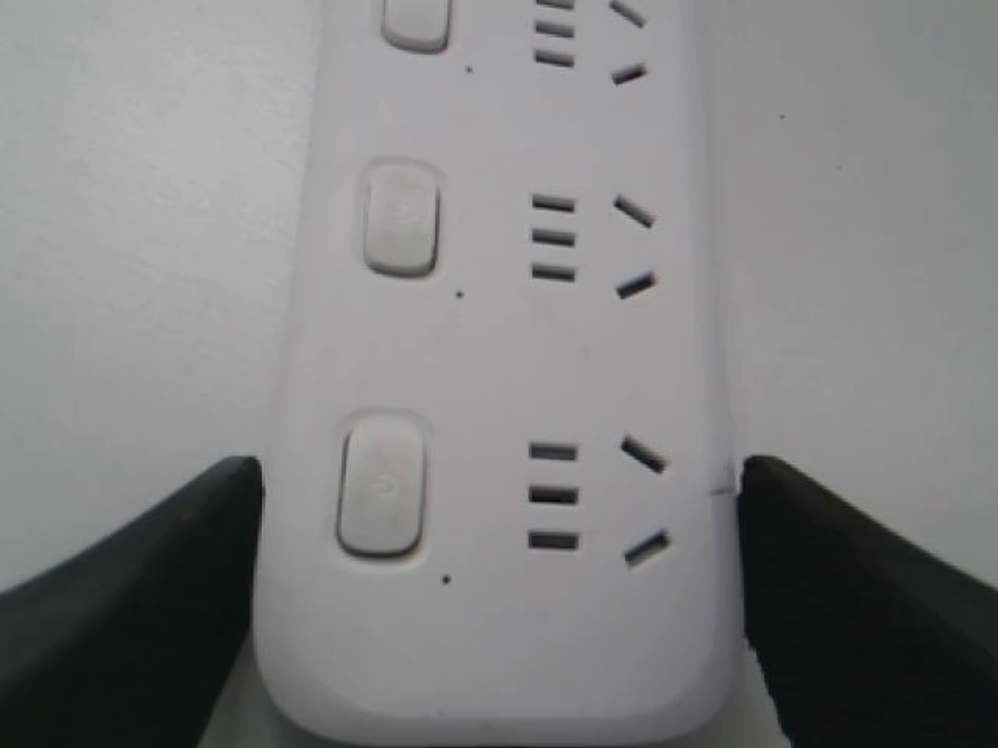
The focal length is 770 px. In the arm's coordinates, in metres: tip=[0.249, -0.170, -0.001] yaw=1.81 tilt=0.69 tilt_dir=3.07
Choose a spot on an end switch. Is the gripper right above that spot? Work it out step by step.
End switch: pixel (382, 485)
Going straight down, the gripper lands at: (506, 543)
Error right in the picture ≈ -0.021 m
Error up in the picture ≈ 0.007 m
Picture right, in the arm's axes = (cos(yaw), sin(yaw)) = (cos(1.81), sin(1.81)) = (-0.237, 0.972)
Picture up, in the arm's axes = (-sin(yaw), cos(yaw)) = (-0.972, -0.237)
Move = error right × picture right + error up × picture up = -0.021 × (-0.237, 0.972) + 0.007 × (-0.972, -0.237) = (-0.002, -0.022) m
New position = tip + move = (0.249, -0.170) + (-0.002, -0.022) = (0.247, -0.192) m
Length of the move = √((-0.002)² + (-0.022)²) = 0.022 m
Lined up (within 0.02 m)? 0.022 ≥ 0.02, so no
